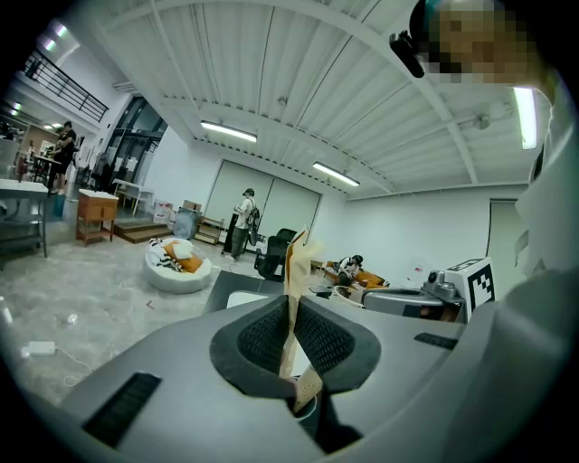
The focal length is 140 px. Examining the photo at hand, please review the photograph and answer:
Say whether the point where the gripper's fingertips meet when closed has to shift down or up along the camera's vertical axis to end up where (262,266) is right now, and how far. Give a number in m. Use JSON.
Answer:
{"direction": "down", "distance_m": 0.446}

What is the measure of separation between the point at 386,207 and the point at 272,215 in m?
3.626

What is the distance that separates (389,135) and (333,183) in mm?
2978

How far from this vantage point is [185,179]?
12.327 ft

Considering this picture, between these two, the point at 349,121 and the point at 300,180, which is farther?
the point at 300,180

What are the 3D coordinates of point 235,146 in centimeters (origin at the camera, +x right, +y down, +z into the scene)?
(-176.1, -274.4, 384.6)

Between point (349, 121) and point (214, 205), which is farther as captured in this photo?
point (214, 205)

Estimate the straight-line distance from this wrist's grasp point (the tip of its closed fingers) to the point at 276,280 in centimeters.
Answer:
193.8

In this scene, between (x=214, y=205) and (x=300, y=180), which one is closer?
(x=214, y=205)

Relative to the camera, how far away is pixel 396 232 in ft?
9.765

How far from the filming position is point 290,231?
1.814m

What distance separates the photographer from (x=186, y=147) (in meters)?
3.584

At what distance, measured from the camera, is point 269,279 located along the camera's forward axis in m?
1.889

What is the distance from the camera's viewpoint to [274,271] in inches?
74.54

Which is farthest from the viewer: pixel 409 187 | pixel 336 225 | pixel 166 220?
pixel 336 225

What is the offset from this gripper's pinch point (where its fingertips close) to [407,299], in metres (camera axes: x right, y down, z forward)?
(0.138, 0.032, 0.018)

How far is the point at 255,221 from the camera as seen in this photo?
10.267 feet

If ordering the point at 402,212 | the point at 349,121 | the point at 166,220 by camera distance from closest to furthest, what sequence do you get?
1. the point at 349,121
2. the point at 402,212
3. the point at 166,220

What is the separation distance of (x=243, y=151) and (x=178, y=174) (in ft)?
7.744

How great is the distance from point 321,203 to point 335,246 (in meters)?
1.808

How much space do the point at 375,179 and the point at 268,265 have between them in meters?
3.177

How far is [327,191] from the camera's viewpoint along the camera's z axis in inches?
198.51

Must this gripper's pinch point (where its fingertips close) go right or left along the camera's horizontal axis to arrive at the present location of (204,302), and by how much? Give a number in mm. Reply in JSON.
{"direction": "left", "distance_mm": 1084}

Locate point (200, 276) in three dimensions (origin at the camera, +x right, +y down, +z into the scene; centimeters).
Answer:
(-122.5, 61.2, 162.6)

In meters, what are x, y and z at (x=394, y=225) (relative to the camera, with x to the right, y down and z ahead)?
(2.738, -0.155, 3.073)

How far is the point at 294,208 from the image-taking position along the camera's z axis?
487.5cm

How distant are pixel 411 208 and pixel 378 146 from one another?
1.800m
